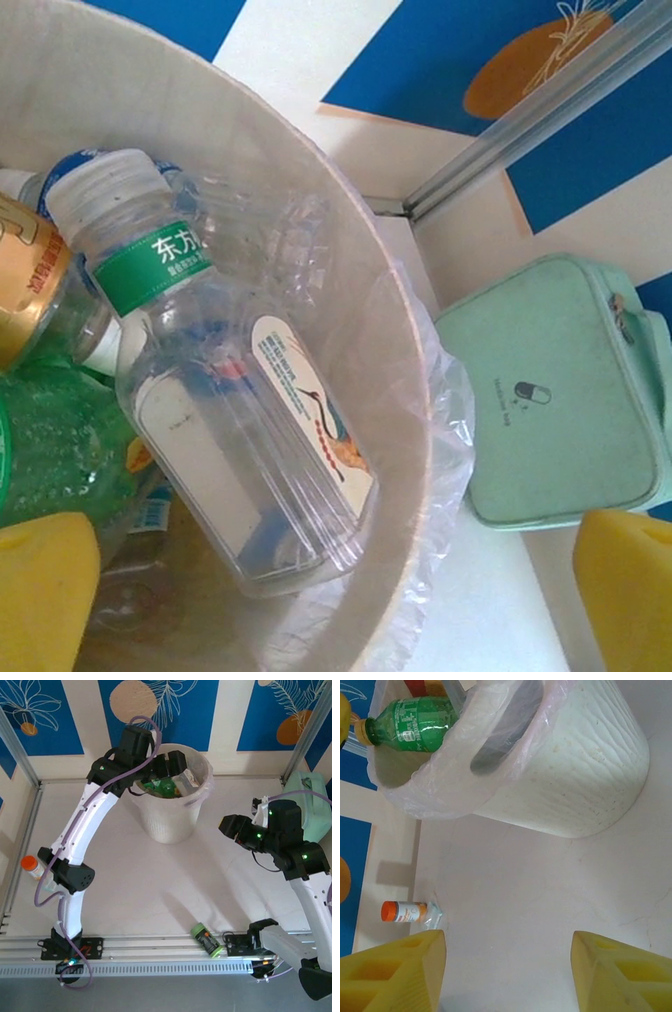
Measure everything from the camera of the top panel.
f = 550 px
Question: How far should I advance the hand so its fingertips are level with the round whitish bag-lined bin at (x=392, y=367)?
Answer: About 14.3cm

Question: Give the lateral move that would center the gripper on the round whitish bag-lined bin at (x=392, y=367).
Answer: Right by 2.7cm

